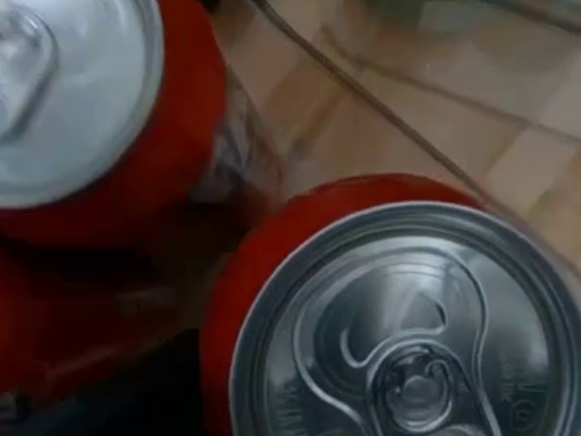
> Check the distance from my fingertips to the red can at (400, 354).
About 0.036 meters from the red can at (400, 354).
